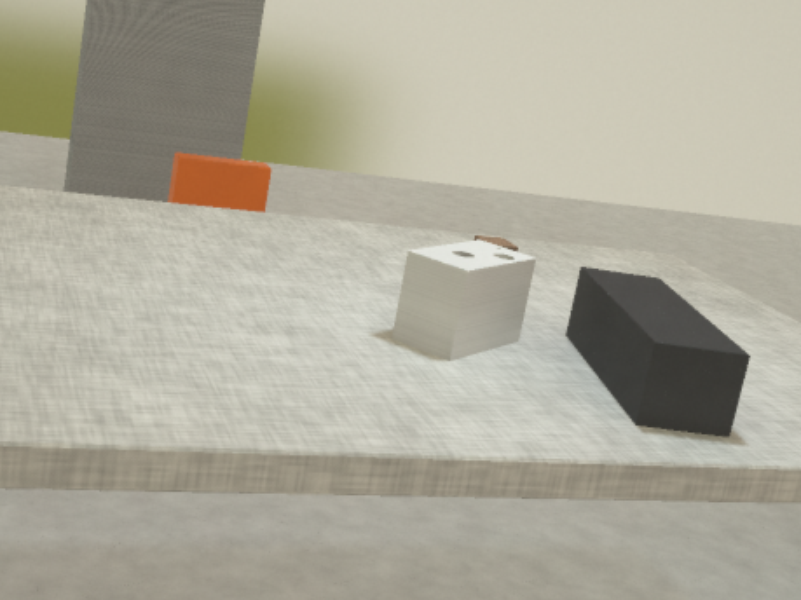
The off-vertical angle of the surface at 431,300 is 0 degrees.
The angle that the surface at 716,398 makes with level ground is 90 degrees.
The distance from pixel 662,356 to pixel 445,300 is 18.4 cm.
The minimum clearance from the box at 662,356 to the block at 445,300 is 5.4 cm.
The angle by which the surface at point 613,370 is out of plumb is 0 degrees.
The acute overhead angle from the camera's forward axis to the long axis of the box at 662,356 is 10 degrees.
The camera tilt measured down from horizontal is 15 degrees.
